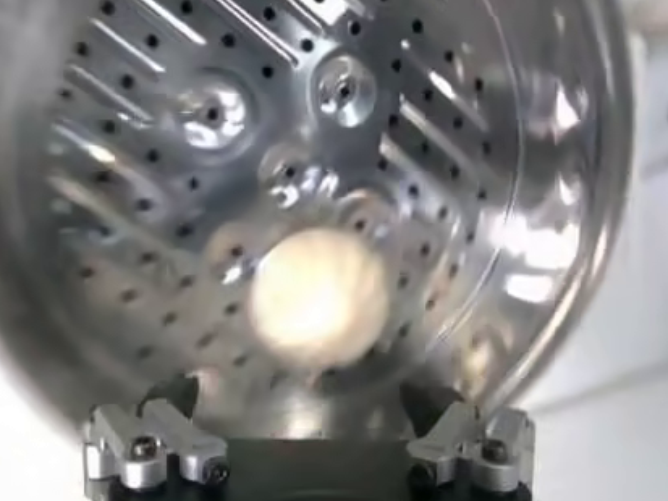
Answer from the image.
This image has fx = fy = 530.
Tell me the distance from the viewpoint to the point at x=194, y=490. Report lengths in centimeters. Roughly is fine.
14 cm

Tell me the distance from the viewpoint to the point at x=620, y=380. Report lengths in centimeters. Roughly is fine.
64 cm

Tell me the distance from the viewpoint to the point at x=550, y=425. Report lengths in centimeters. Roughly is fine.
62 cm

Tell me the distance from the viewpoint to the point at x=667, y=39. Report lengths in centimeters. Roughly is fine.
57 cm

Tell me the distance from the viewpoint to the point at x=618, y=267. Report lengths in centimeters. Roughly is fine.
61 cm

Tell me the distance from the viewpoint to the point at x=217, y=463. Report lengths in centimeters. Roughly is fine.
14 cm

